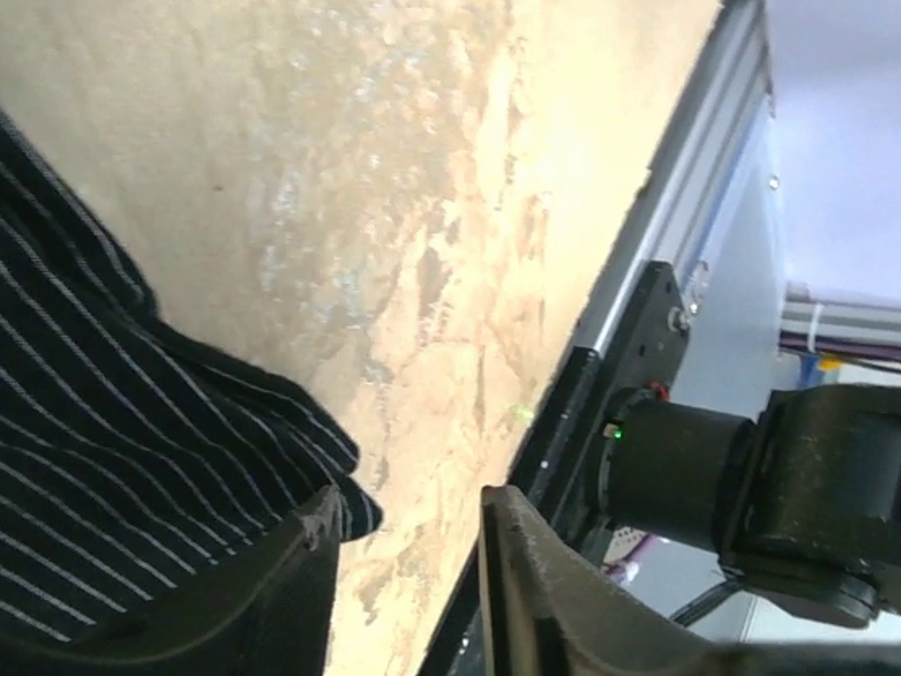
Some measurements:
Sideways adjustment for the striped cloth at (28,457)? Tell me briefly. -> That's 3 inches left.
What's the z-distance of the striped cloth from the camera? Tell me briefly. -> Around 5 inches.
